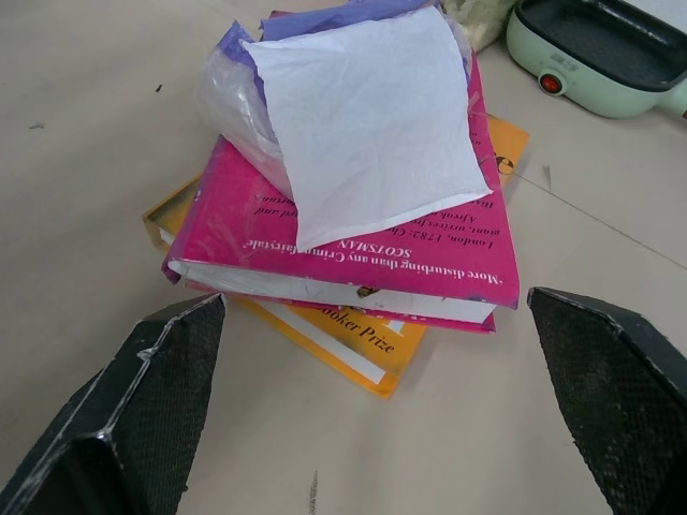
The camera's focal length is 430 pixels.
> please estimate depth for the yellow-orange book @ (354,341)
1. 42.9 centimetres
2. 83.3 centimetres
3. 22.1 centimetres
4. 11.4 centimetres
3. 22.1 centimetres
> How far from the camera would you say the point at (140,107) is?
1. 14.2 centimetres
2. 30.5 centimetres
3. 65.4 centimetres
2. 30.5 centimetres
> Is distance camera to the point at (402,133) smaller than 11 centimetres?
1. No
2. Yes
1. No
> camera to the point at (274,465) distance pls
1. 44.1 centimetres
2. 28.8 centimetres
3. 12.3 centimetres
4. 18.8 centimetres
4. 18.8 centimetres
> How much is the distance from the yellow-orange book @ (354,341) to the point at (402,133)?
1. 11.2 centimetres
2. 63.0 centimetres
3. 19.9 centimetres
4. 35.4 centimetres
1. 11.2 centimetres
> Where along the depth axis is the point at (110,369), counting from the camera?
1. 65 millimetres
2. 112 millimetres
1. 65 millimetres
